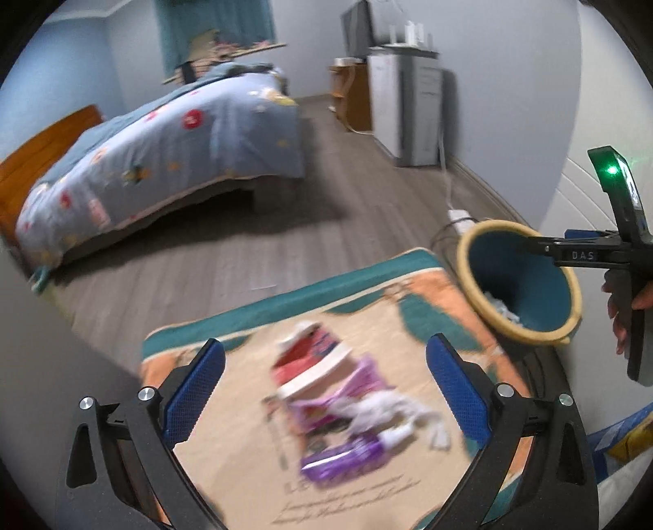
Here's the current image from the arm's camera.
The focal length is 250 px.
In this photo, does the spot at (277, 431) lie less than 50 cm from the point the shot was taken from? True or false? True
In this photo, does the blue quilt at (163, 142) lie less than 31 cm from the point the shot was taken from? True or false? False
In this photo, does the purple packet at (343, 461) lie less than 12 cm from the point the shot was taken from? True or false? False
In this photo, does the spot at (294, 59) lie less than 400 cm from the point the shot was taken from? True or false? True
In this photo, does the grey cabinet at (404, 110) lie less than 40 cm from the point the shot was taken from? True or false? False
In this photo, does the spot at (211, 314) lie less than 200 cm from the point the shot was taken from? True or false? True
